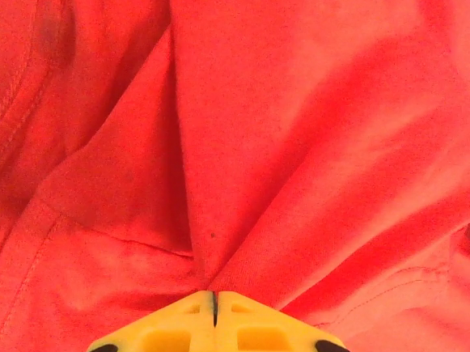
Align with the bright red soft cloth t-shirt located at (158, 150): left or right?
Answer: Left.
How far ahead of the fingertips is the bright red soft cloth t-shirt, measured along the gripper's pointing direction? A rough figure will do.
Answer: About 46 millimetres.
How far vertically does the bright red soft cloth t-shirt sit from the gripper's forward line, in the gripper's own frame? A rough figure will do.
Answer: Up 33 millimetres.
